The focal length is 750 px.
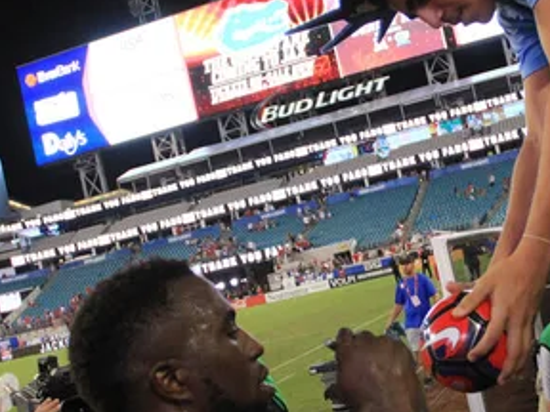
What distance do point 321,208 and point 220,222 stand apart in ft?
27.0

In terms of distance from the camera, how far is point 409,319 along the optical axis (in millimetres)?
9963

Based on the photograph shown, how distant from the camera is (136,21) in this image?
5132 cm

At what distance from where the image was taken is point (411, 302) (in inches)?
390

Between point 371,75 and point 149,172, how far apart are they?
57.9 ft

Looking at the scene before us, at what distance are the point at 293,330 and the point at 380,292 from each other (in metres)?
4.99

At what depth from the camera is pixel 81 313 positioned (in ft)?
6.05

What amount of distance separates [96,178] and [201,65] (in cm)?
1624

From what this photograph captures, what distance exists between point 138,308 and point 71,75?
4985 cm

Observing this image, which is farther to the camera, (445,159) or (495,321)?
(445,159)

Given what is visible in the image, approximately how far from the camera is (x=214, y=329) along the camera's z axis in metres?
1.74

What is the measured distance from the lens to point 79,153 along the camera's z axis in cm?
5001

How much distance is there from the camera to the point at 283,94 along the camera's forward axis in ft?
150

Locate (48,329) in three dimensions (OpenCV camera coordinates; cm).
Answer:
(-1373, 756, 4678)

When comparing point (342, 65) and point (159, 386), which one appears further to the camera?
point (342, 65)

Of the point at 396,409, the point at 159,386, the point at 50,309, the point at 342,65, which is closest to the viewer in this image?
the point at 396,409

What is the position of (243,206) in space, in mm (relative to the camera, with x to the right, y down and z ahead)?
(-2230, 101, 55058)

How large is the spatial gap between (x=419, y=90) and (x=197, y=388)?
4755 cm

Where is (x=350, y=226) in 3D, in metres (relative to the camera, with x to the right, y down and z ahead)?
(4.88, 1.30, 48.05)

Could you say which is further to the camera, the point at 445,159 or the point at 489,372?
the point at 445,159

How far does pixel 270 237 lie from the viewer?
51.1 meters

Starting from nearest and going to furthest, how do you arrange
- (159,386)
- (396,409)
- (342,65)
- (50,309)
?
(396,409) < (159,386) < (342,65) < (50,309)

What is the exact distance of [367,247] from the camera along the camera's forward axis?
45141 millimetres
